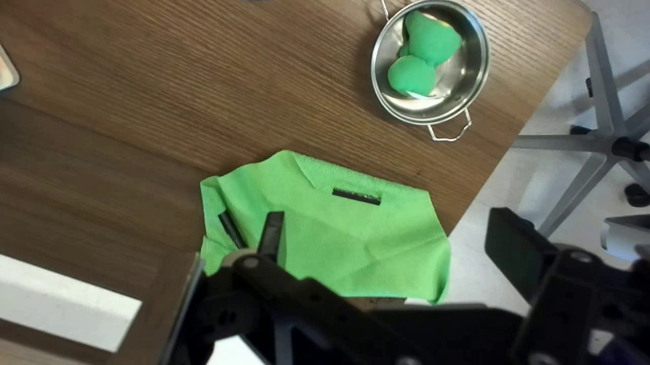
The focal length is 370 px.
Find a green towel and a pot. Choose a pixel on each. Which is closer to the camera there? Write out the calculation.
Green towel: at (335, 233), depth ≈ 39.5 cm
Pot: at (459, 80), depth ≈ 34.9 cm
Depths: 34.9 < 39.5
Closer to the camera: pot
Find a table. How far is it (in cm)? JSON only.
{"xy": [203, 101], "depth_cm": 34.7}
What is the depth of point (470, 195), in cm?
39.9
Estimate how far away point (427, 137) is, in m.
0.372
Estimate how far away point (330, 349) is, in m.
0.080
